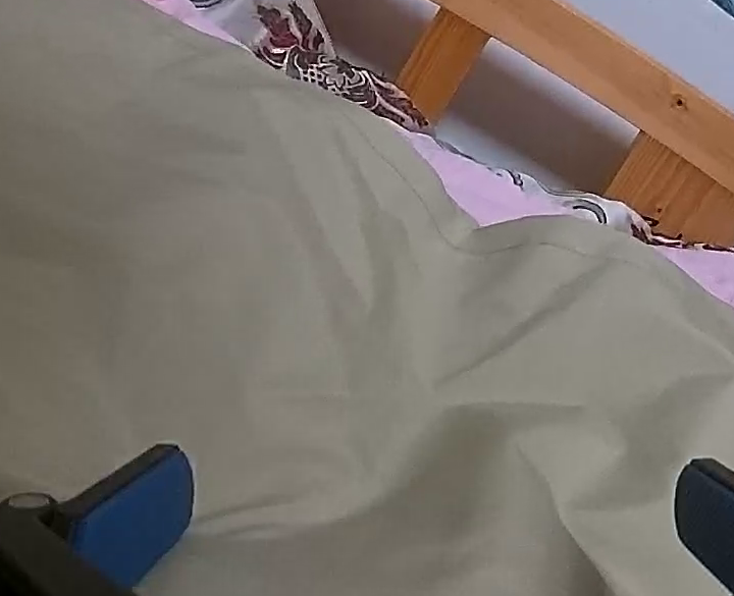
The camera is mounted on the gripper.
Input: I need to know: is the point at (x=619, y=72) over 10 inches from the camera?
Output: yes
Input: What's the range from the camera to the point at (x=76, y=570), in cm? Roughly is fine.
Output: around 7 centimetres
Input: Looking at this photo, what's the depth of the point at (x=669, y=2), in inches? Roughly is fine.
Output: around 23 inches
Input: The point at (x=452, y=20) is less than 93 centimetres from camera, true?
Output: yes
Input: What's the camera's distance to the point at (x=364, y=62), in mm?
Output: around 604 millimetres
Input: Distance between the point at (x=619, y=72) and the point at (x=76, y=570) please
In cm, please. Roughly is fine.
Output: around 57 centimetres
